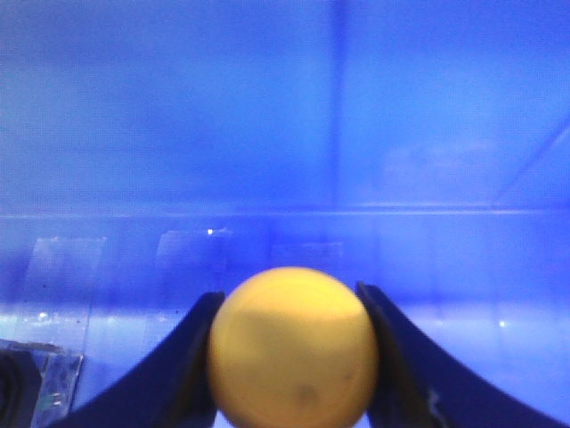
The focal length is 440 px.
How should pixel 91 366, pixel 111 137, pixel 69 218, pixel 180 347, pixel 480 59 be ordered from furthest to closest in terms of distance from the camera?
pixel 69 218 → pixel 91 366 → pixel 111 137 → pixel 480 59 → pixel 180 347

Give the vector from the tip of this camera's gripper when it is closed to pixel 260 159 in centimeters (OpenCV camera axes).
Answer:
(-1.1, -4.8, 4.0)

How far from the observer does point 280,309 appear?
0.09 metres

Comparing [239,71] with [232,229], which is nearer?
[239,71]

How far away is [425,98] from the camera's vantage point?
0.12m

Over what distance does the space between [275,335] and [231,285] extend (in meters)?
0.09

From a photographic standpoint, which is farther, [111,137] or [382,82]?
[111,137]

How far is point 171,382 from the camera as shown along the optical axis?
0.07 m

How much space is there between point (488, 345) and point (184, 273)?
119 mm

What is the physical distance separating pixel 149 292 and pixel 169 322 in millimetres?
15

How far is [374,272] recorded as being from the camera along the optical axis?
17.3 centimetres

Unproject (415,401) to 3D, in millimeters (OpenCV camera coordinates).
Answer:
(21, 31, 69)

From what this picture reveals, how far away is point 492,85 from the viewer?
11.7 cm

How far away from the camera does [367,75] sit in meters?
0.11

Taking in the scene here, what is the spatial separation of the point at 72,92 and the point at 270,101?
55mm

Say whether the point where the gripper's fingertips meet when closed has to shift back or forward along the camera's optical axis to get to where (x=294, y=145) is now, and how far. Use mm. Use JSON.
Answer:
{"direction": "forward", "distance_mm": 31}

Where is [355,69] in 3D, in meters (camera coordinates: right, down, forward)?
(0.019, -0.034, 0.112)

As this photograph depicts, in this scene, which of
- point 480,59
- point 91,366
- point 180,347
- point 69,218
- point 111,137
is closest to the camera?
point 180,347

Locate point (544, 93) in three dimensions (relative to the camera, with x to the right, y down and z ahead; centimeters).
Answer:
(7.1, -3.0, 12.0)

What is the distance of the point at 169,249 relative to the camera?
0.599 feet

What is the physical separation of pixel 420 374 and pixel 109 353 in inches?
5.31

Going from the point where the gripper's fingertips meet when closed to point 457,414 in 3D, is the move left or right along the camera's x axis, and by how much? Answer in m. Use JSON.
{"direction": "right", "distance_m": 0.022}

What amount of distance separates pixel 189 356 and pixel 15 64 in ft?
0.28

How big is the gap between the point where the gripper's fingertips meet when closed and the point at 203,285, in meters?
0.07

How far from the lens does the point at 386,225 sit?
180 millimetres

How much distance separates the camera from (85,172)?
170 millimetres

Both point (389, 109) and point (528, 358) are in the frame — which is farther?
point (528, 358)
